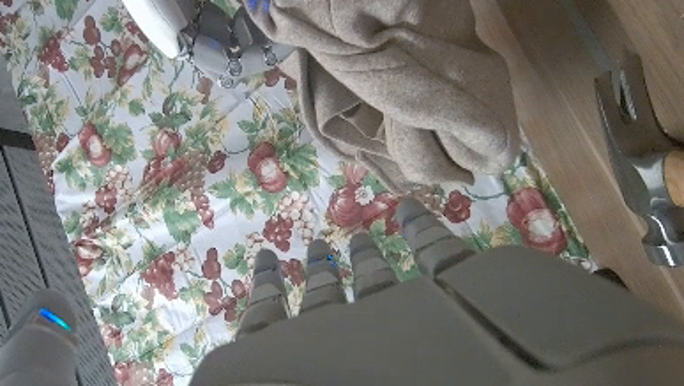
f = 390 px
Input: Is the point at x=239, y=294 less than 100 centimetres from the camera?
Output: Yep
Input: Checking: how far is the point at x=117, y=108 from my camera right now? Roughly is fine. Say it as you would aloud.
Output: Seventy-six centimetres
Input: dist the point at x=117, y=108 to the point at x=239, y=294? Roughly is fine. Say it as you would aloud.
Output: Forty-five centimetres
